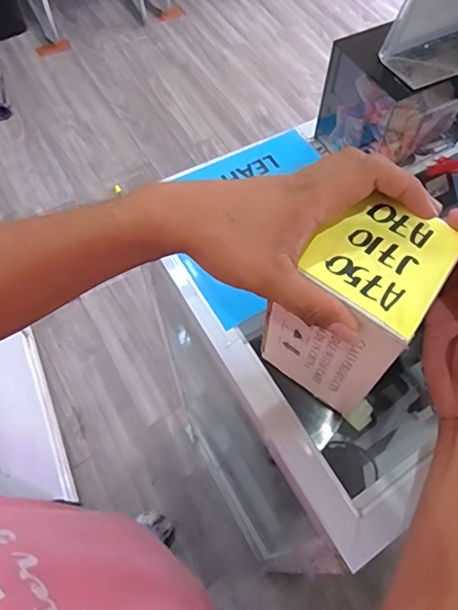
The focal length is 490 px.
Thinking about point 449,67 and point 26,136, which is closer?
point 449,67

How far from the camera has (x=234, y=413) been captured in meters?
1.467

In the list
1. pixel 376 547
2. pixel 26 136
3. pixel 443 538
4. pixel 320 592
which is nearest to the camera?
pixel 443 538

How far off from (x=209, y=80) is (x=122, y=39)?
46.3 centimetres

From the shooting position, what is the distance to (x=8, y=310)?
33.8cm

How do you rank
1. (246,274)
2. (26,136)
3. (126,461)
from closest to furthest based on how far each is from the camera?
(246,274) → (126,461) → (26,136)

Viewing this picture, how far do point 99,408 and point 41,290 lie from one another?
3.976ft

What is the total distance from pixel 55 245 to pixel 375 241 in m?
0.203

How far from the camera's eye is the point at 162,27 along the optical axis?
2237mm

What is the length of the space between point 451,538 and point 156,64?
216.9 cm

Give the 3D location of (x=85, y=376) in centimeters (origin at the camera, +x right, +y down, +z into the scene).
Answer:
(-40.6, 19.6, 149.9)

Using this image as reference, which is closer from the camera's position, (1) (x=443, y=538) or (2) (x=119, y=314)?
(1) (x=443, y=538)

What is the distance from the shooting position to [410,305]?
0.287 m

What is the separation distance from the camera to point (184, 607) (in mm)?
381

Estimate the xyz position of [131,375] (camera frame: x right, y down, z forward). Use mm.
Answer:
(-281, 198, 1520)

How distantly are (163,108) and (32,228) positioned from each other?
201.4 centimetres

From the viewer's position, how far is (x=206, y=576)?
132.7 cm

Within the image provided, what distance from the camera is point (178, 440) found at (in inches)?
57.45

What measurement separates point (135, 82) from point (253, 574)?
1.848m

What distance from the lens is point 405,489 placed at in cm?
40.5

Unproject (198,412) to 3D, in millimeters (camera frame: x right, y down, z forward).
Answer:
(-81, 300, 1482)

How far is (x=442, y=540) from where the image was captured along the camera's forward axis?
1.071 feet

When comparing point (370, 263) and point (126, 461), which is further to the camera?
point (126, 461)
